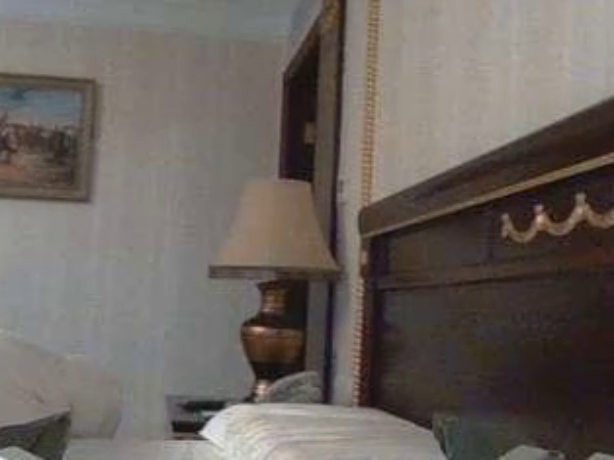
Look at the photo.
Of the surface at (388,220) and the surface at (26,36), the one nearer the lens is the surface at (388,220).
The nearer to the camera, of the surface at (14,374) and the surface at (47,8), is the surface at (14,374).
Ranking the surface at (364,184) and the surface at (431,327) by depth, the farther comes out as the surface at (364,184).
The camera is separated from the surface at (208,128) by 3.69 metres.
